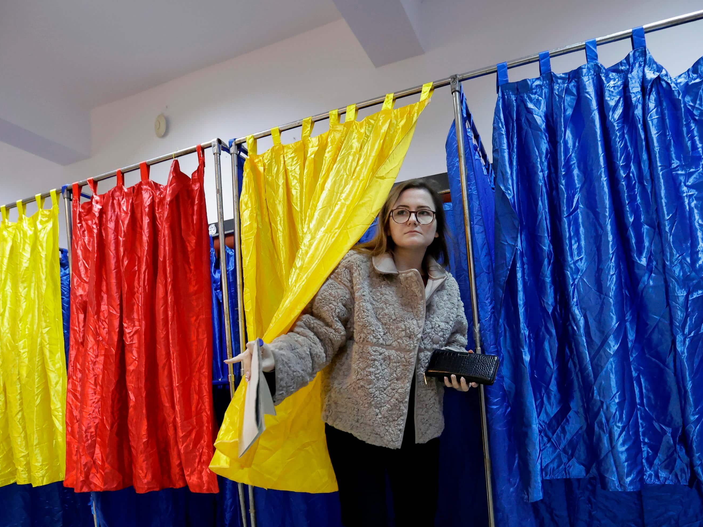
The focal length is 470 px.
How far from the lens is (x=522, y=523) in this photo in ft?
4.59

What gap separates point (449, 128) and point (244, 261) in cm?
158

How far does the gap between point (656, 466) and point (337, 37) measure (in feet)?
9.42

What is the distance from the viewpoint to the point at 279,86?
3.22 m

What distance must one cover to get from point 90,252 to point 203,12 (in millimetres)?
1747

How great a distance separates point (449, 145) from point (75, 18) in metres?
2.64

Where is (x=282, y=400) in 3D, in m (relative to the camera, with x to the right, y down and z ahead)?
(-0.18, 0.37, 1.27)

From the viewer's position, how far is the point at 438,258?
5.66 feet

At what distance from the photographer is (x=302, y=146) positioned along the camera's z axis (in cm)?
180

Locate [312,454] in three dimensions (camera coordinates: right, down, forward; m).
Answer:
(-0.13, 0.63, 1.57)

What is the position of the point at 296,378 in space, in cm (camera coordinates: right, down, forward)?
(-14, 30, 123)

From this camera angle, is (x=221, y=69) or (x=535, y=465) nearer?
(x=535, y=465)

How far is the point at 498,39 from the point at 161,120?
2.47 m

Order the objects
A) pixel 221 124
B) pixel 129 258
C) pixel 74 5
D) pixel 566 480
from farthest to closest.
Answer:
1. pixel 221 124
2. pixel 74 5
3. pixel 129 258
4. pixel 566 480

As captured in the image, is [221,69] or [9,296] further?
[221,69]

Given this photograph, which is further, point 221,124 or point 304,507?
point 221,124

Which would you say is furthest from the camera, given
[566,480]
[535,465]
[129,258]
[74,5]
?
[74,5]

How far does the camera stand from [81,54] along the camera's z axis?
10.8 feet

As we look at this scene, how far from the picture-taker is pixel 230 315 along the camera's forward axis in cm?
226

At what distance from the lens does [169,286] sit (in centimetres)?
191

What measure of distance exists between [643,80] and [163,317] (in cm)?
188

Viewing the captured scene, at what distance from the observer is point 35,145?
370 cm

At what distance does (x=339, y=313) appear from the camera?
54.1 inches
